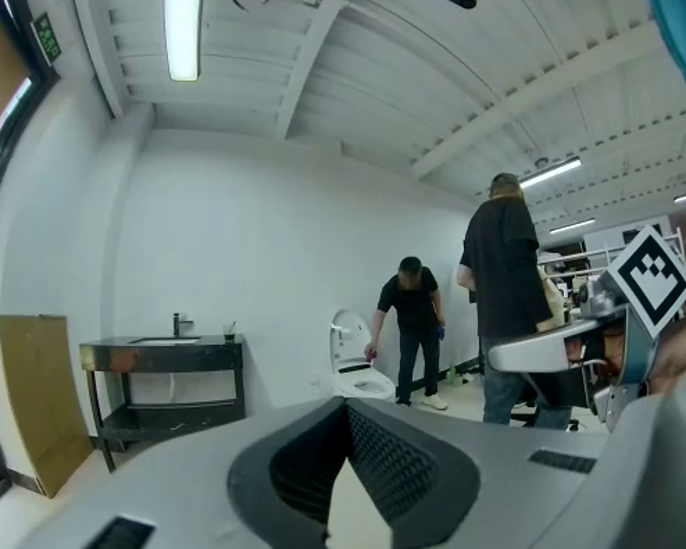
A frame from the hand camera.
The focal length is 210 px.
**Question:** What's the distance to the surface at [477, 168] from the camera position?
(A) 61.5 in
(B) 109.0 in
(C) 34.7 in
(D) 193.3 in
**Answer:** B

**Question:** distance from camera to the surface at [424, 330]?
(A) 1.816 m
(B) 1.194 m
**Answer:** A

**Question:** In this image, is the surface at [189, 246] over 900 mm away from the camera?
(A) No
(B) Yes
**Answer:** B

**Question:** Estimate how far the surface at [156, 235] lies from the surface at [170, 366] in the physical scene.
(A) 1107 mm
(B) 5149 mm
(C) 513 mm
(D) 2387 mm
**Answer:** A

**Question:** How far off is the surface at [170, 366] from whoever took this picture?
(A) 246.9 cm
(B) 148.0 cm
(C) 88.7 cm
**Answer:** C

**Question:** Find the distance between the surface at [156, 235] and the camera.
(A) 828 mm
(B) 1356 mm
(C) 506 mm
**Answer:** B

